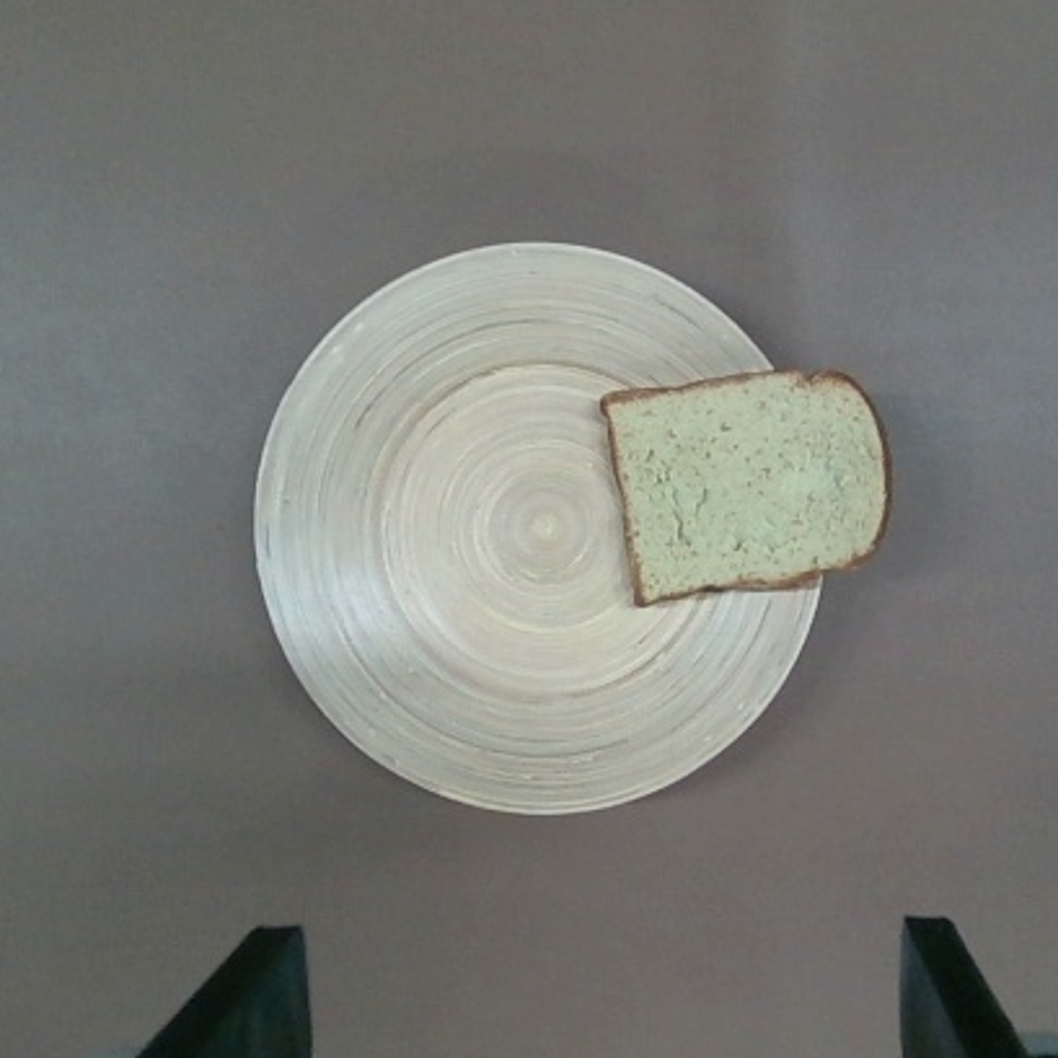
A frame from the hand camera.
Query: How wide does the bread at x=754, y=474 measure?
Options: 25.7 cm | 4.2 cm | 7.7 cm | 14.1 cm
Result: 14.1 cm
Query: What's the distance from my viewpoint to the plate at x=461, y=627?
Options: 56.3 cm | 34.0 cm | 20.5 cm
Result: 56.3 cm
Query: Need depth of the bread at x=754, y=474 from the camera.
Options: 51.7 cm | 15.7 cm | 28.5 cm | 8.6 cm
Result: 51.7 cm
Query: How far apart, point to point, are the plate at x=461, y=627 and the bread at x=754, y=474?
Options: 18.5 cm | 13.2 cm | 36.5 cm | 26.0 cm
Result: 18.5 cm
